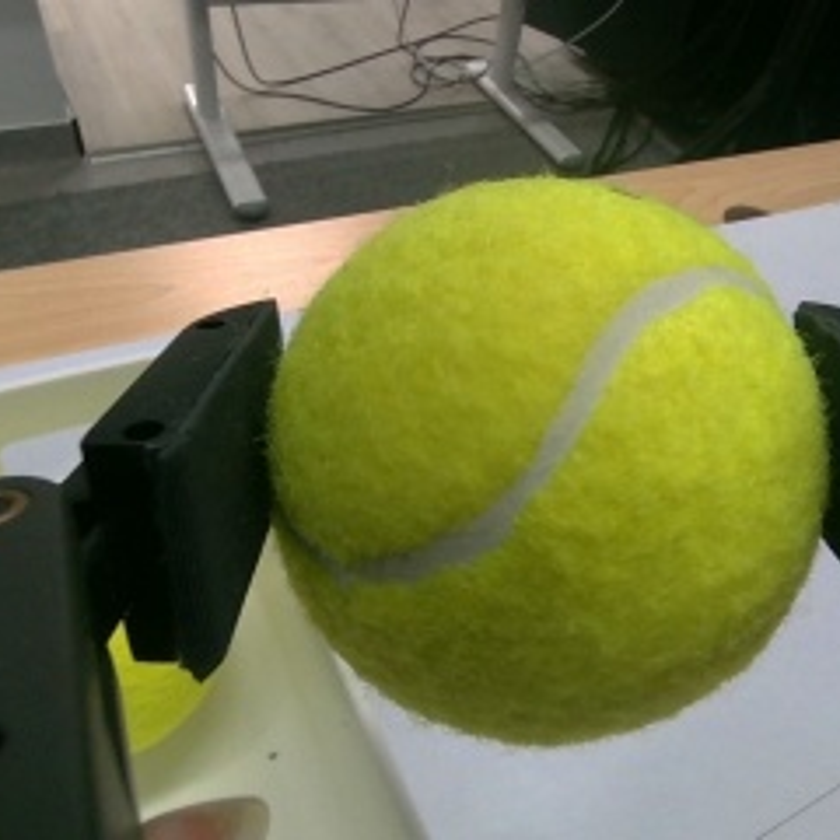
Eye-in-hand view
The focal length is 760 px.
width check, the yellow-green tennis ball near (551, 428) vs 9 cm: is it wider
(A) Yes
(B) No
B
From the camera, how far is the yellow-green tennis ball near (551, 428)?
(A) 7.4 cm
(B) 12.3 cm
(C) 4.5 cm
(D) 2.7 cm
A
